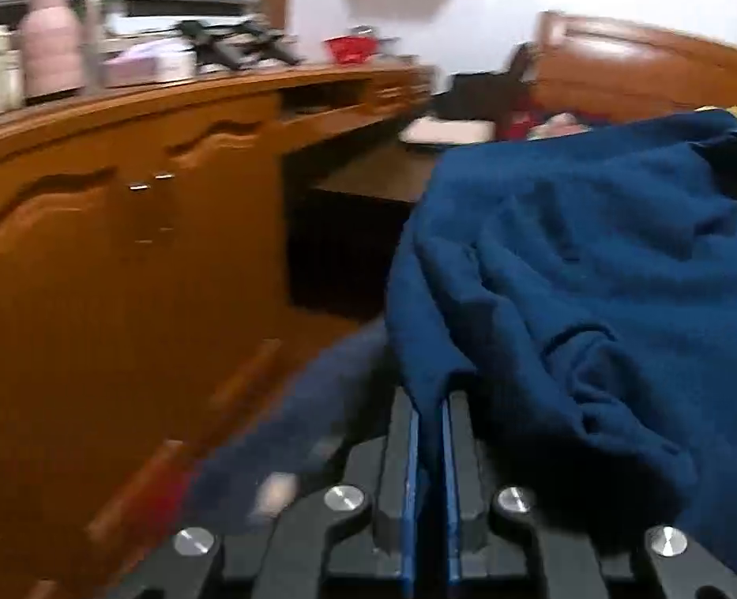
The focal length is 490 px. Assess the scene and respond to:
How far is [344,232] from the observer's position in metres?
1.343

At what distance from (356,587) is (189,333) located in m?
0.844

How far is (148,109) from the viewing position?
0.640 metres

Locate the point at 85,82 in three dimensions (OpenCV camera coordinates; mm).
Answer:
(-581, -416, 781)

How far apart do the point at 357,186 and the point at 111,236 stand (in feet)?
2.618

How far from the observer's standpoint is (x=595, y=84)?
64.53 inches

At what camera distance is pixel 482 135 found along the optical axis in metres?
1.500

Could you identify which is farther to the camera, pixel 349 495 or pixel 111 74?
pixel 111 74

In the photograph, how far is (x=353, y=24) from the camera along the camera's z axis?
78.97 inches

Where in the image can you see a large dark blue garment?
(601, 305)

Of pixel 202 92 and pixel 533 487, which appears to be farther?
pixel 202 92

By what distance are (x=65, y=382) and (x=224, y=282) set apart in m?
0.397

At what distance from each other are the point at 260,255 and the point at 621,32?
1678mm

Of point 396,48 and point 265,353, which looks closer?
point 265,353

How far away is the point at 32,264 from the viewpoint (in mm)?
515

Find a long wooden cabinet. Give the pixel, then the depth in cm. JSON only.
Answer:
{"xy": [40, 242], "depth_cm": 52.1}

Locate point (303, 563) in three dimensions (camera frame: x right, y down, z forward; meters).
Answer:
(-0.011, 0.042, 0.069)

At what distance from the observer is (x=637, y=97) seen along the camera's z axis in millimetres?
1582

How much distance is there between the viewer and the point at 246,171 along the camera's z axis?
0.914 meters
